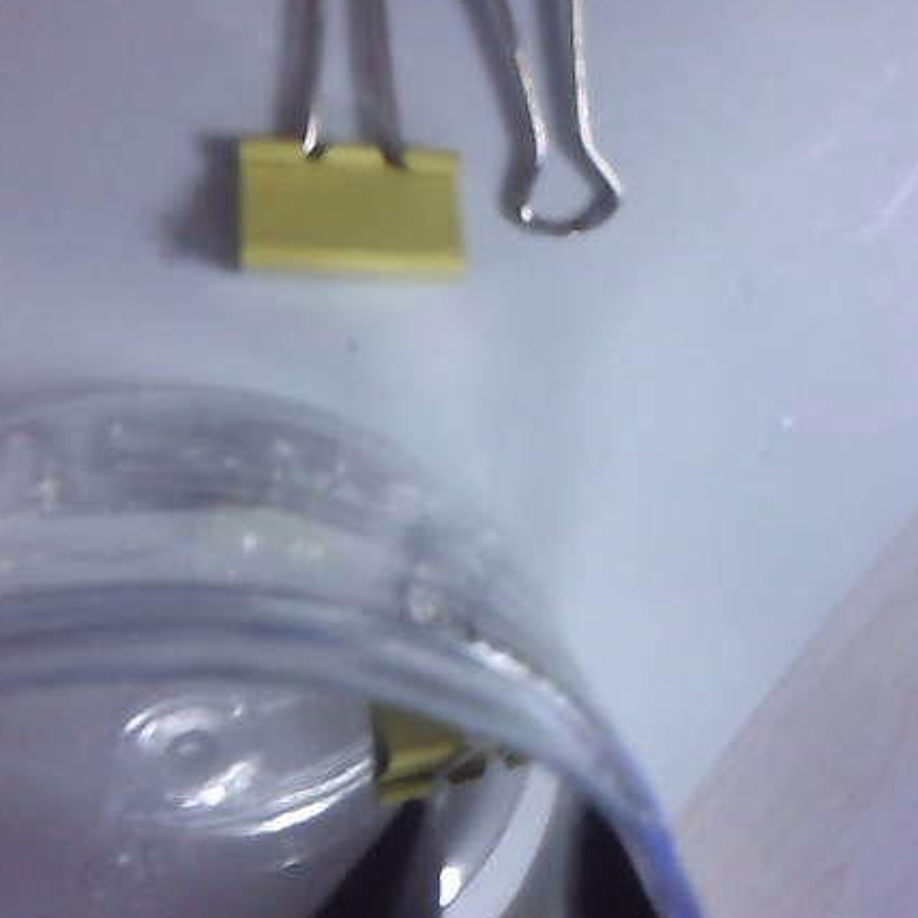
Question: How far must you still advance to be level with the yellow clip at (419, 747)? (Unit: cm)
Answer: roughly 3.3 cm

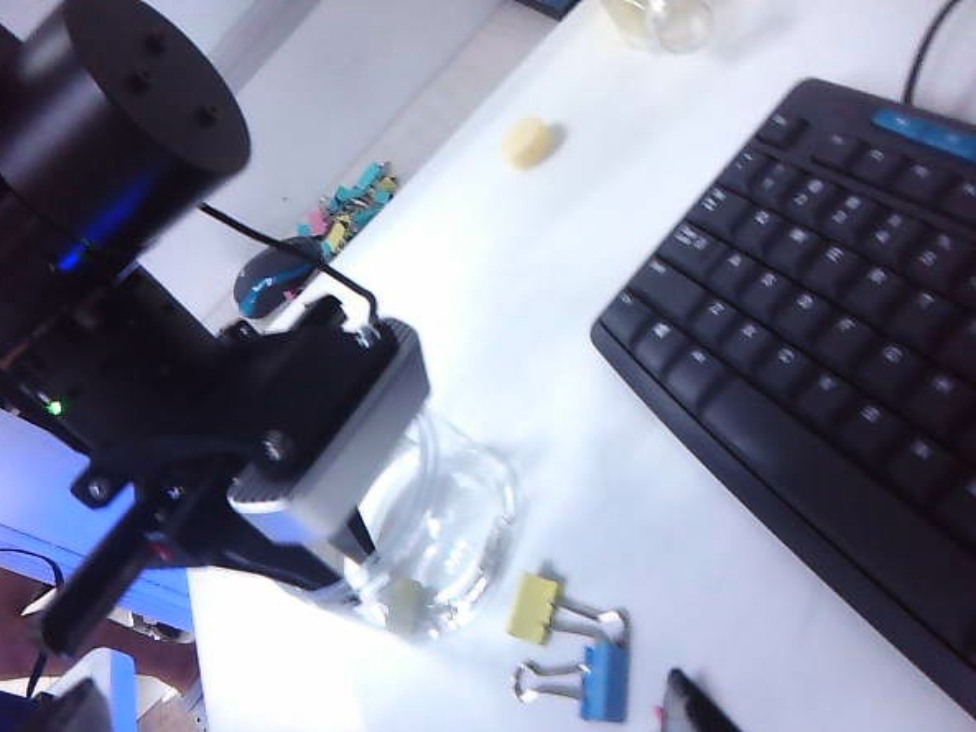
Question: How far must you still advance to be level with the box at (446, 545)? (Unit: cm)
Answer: roughly 20.5 cm

